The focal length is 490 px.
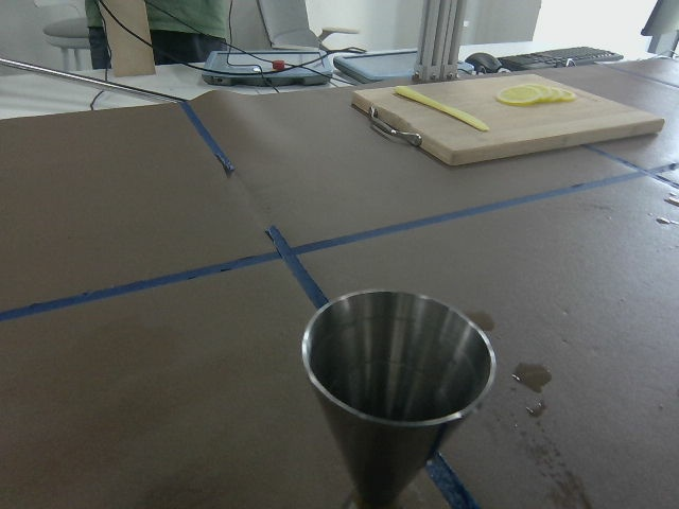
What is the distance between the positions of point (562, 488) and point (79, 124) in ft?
1.969

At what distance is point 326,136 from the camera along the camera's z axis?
571mm

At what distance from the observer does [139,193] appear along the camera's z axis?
43.7cm

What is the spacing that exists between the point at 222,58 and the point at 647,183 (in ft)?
3.285

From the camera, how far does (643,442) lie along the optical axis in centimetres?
23.8

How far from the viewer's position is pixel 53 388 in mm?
254

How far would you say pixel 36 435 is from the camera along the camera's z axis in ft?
0.757

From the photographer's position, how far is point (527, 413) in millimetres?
251

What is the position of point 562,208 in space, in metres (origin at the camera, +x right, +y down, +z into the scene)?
(0.199, -0.044, 0.441)

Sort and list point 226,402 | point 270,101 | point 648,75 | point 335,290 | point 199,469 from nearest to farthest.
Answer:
point 199,469 → point 226,402 → point 335,290 → point 270,101 → point 648,75

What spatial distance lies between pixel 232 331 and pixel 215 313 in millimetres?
20

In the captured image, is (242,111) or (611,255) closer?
(611,255)

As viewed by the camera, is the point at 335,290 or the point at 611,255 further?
the point at 611,255

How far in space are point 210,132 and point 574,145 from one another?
1.385 feet

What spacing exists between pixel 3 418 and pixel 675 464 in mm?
320

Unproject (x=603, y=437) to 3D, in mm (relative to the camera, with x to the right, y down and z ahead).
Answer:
(128, 88, 240)

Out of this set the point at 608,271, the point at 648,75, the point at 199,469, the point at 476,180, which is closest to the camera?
the point at 199,469

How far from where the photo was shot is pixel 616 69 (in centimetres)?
92.5

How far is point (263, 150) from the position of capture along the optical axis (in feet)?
1.743

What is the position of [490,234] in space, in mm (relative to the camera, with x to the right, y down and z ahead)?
(121, -18, 398)

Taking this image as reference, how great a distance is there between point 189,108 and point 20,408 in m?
0.480

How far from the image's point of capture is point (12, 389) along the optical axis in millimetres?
252

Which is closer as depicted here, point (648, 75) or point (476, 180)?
point (476, 180)
